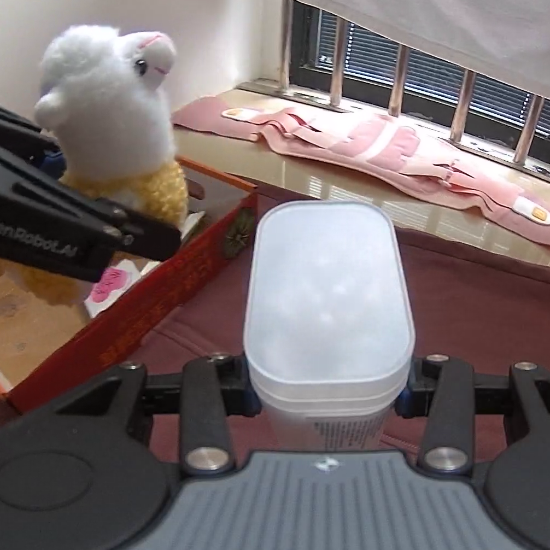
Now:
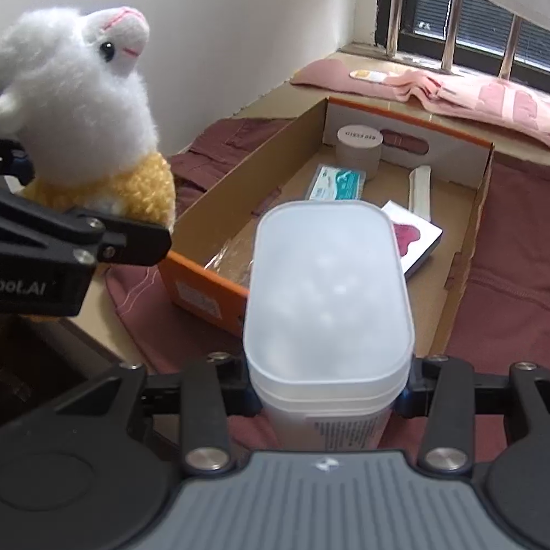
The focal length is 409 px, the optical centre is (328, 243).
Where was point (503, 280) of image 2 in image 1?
[206, 342]
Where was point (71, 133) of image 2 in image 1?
moved
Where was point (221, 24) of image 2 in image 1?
hidden
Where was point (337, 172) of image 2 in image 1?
hidden
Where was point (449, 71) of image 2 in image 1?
[336, 106]
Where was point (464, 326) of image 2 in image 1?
hidden
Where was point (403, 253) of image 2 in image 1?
[102, 299]
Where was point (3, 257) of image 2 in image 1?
on the gripper
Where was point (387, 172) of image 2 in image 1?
hidden
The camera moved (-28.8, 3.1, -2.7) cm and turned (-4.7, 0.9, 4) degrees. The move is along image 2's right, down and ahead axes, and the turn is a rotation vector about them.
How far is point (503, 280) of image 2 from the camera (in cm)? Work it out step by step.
Same point in image 1: (206, 342)
Lens distortion: too large to triangulate
Depth ≈ 38.4 cm
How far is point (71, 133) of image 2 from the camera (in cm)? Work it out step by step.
Same point in image 1: it moved, so can't triangulate
Depth ≈ 11.1 cm
